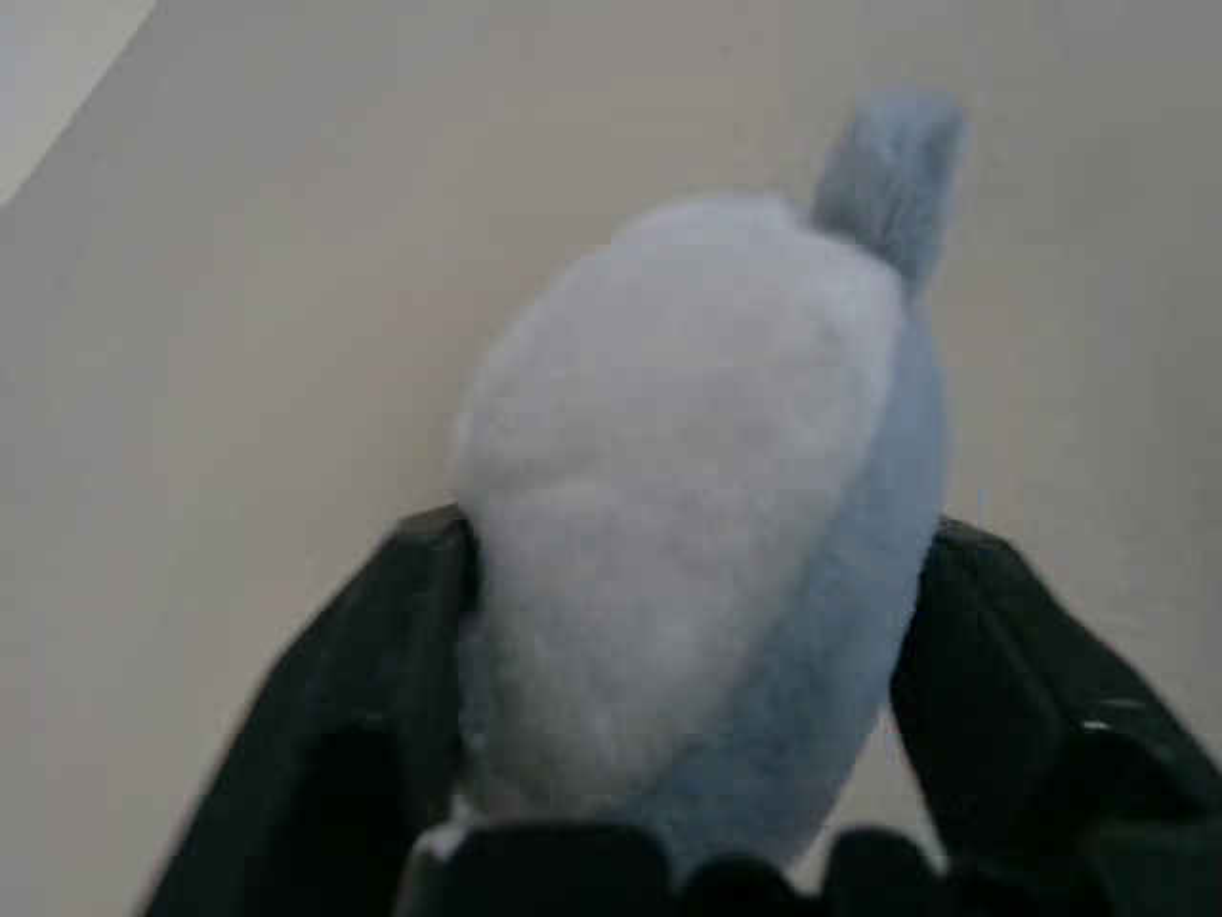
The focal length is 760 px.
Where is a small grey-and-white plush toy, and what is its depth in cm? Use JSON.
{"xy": [697, 469], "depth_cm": 7.6}
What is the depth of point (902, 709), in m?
0.079
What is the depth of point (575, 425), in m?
0.085
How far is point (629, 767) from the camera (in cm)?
7.0
